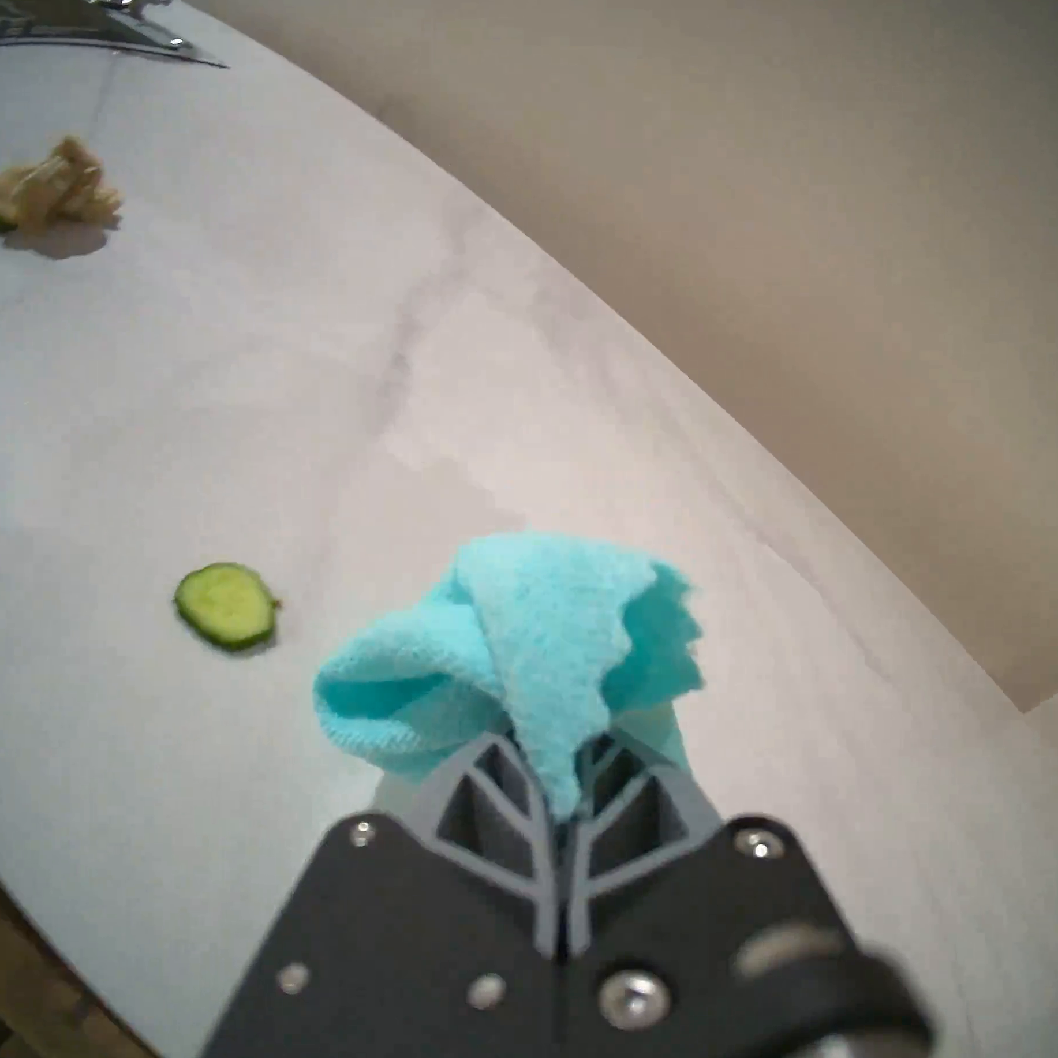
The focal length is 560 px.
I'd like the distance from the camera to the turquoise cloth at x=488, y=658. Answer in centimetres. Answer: 11.1cm
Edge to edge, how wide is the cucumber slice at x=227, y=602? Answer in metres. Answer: 0.026m
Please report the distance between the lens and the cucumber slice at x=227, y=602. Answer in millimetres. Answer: 166mm
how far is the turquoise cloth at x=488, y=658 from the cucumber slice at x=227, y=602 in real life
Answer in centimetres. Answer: 10.6cm
